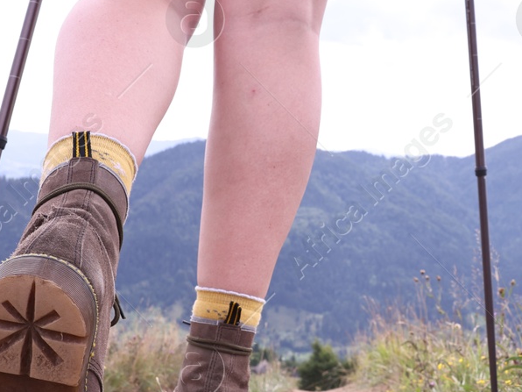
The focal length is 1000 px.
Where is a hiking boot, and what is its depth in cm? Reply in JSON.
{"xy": [48, 349], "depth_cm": 87.4}
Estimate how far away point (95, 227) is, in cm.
94.4
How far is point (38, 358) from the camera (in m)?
0.875
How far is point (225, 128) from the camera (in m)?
1.121
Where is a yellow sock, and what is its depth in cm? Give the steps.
Position in the image: (92, 151)
Edges: (50, 147), (136, 162)
Apparent size = sqrt((136 - 50)**2 + (162 - 147)**2) = 87 px
True size ~ 8.5 cm
Distance from the camera = focal length * true size / apparent size = 1000 * 8.5 / 87 = 97.7 cm
